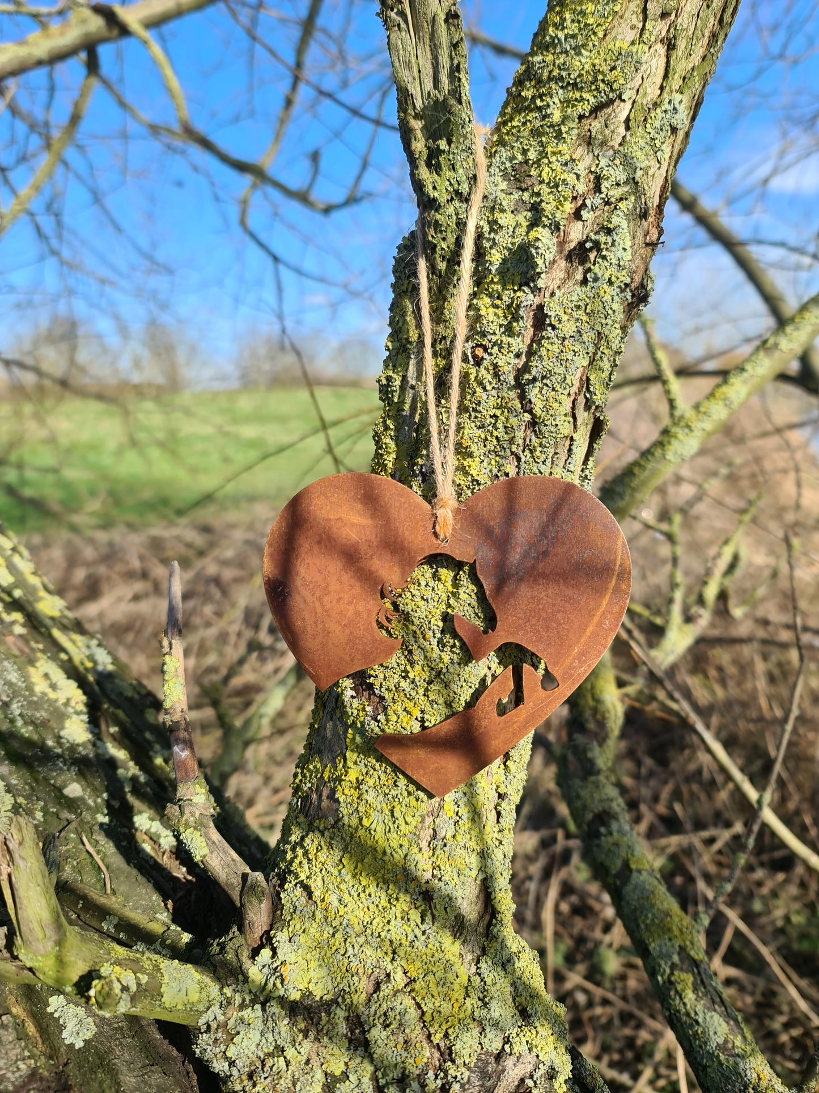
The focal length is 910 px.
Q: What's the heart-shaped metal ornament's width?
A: Roughly 14.7 centimeters.
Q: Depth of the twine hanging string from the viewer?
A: About 35.5 centimeters.
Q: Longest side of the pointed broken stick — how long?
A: Looks like 16.5 centimeters.
